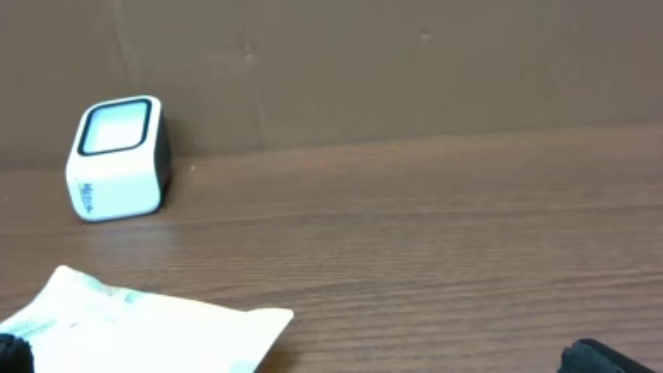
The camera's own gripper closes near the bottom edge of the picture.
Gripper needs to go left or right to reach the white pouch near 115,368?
left
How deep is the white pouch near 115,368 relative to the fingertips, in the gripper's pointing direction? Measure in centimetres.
17.4cm
